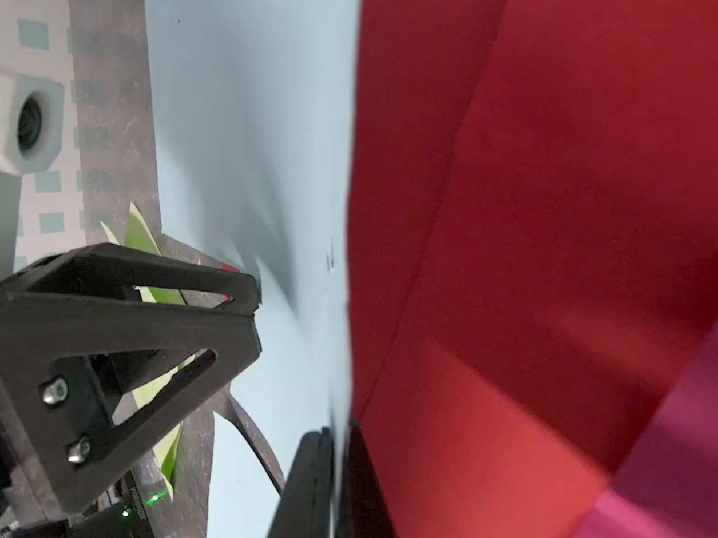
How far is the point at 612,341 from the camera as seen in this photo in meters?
0.084

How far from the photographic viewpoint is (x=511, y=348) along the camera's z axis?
0.327 feet

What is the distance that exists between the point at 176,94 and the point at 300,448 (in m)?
0.218

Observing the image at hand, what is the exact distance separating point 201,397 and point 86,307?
48 millimetres

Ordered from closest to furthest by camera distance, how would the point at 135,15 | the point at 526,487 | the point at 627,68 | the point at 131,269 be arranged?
the point at 627,68, the point at 526,487, the point at 131,269, the point at 135,15

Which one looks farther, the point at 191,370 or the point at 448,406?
the point at 191,370

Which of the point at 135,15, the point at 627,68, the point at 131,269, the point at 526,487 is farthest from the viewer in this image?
the point at 135,15

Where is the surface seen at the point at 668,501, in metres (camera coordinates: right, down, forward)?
(0.059, 0.041, 0.082)

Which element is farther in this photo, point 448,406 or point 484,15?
point 448,406

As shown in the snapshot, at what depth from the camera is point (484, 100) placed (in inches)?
3.64

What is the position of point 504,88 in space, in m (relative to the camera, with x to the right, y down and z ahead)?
(0.033, -0.039, 0.089)

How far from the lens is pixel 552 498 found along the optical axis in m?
0.099

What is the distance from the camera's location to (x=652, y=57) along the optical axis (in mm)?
71

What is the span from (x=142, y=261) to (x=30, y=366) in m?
0.065

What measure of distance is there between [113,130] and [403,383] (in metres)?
0.364

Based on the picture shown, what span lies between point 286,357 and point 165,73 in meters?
0.189

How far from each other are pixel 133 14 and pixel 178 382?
26.8cm

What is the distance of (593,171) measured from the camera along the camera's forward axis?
0.080 m

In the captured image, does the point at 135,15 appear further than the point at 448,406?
Yes

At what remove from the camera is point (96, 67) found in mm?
359

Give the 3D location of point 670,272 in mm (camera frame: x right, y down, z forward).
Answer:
(56, 0, 75)

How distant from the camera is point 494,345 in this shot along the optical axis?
10.3 cm

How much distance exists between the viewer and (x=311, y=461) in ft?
0.275
